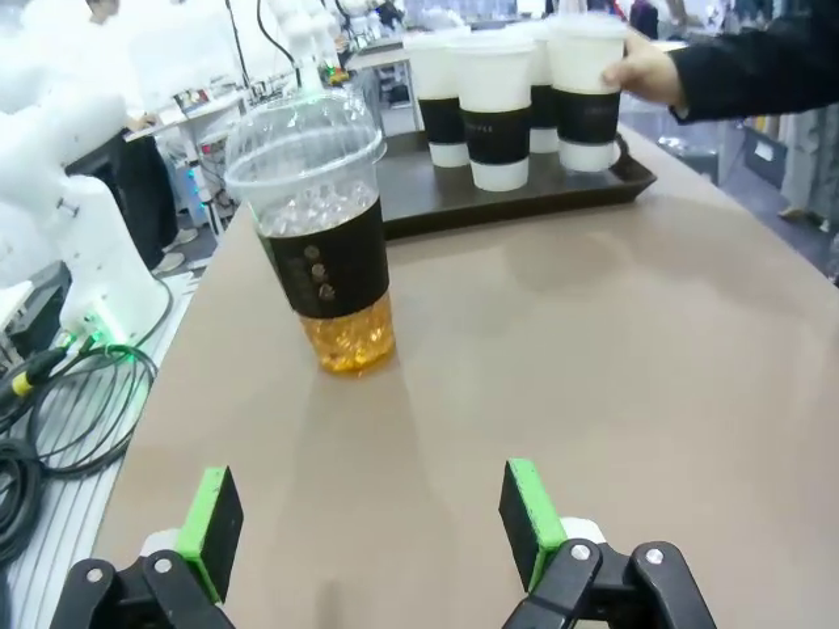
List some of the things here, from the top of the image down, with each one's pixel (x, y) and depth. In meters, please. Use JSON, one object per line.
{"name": "clear plastic cup", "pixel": [303, 167], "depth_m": 0.228}
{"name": "dark brown tray", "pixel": [418, 197], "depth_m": 0.525}

